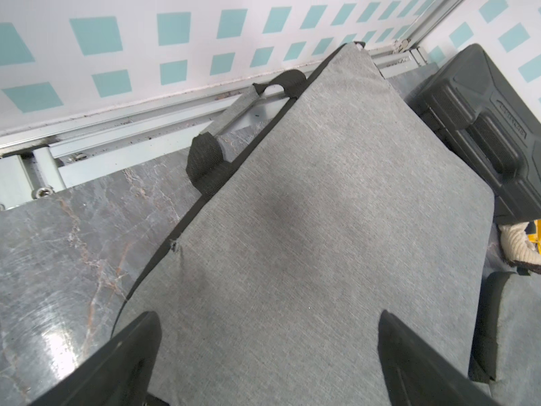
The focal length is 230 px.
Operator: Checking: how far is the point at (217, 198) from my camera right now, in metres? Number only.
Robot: 0.176
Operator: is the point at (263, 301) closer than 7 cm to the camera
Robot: no
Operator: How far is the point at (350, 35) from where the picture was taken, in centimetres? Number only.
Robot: 38.3
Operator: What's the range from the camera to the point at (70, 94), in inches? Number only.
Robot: 7.8
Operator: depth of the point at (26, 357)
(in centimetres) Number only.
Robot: 13.6
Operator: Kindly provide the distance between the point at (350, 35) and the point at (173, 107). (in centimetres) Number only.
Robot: 32.2
